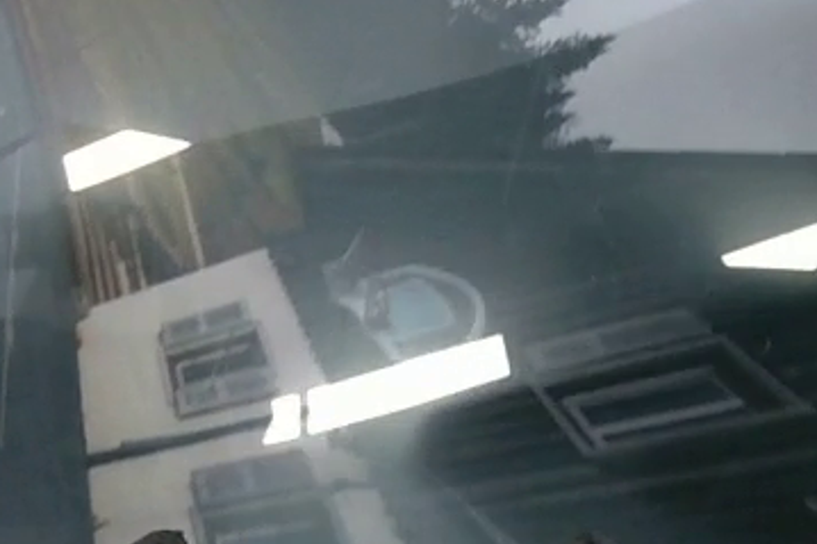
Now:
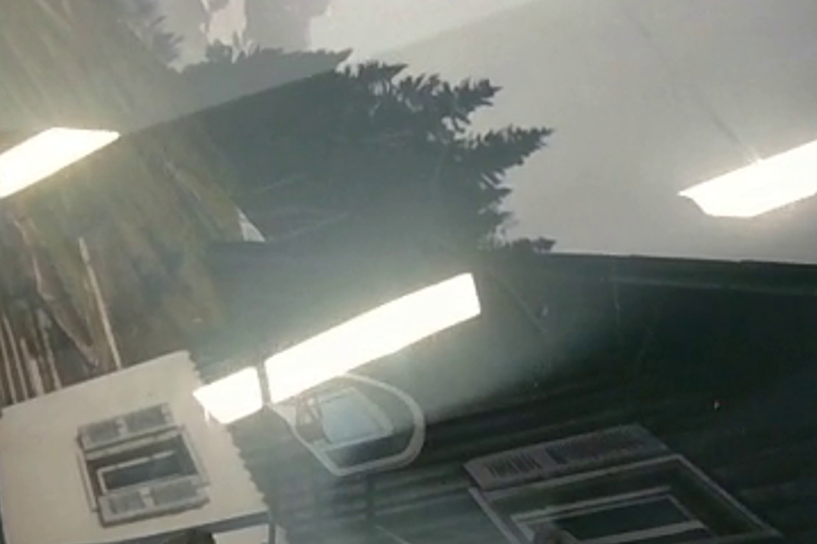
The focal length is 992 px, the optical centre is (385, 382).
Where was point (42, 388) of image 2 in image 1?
[128, 288]
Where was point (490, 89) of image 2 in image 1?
[560, 0]
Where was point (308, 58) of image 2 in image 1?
out of view
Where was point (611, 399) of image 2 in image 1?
[660, 286]
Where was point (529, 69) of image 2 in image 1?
out of view
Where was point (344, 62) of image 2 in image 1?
out of view
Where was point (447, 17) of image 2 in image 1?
out of view
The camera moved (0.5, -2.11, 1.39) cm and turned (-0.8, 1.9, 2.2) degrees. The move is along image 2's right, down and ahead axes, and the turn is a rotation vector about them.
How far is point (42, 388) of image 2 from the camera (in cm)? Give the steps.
Same point in image 1: (128, 288)
Lens distortion: small
With the camera's turn undone = (128, 288) rotated by (0.8, -1.9, -2.2) degrees = (88, 284)
Disparity in y = 284 - 388 = -104 px
Pixels from centre = 284 - 382 = -98 px
Depth = (focal length × move down - pixels from centre × move ahead) / disparity = (992 × (-2.11) - (-98) × 1.39) / (-104) = (-2093.12 - (-136.22)) / (-104) = -1956.9 / (-104) = 18.8 cm
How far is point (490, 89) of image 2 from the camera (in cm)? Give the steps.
Same point in image 1: (560, 0)
Lens distortion: small
With the camera's turn undone = (560, 0) rotated by (0.8, -1.9, -2.2) degrees = (512, -20)
Disparity in y = -20 - 89 = -109 px
Pixels from centre = -20 - 382 = -402 px
Depth = (focal length × move down - pixels from centre × move ahead) / disparity = (992 × (-2.11) - (-402) × 1.39) / (-109) = (-2093.12 - (-558.78)) / (-109) = -1534.34 / (-109) = 14.1 cm
